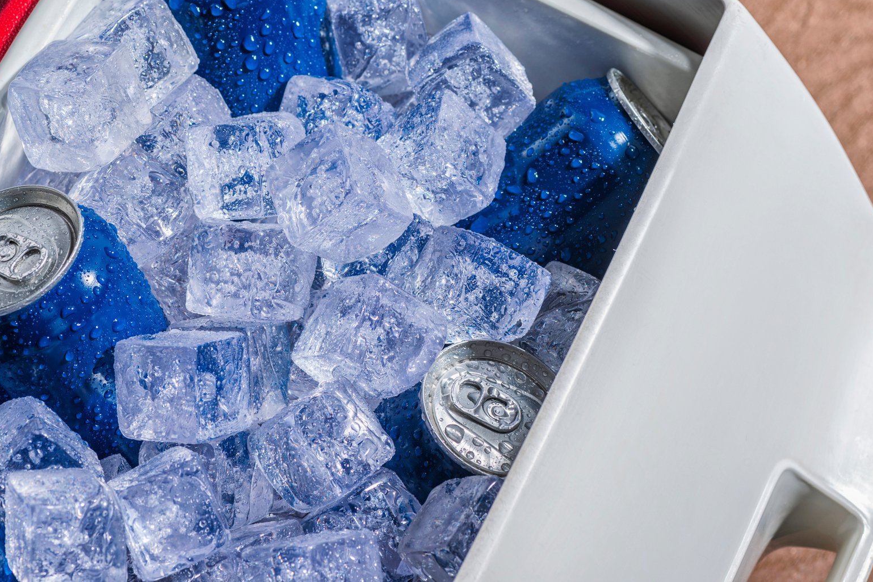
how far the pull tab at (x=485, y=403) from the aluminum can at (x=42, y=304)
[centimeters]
14.0
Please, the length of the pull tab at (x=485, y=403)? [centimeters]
2.4
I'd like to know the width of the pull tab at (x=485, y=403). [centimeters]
1.4
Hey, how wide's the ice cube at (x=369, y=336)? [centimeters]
3.9
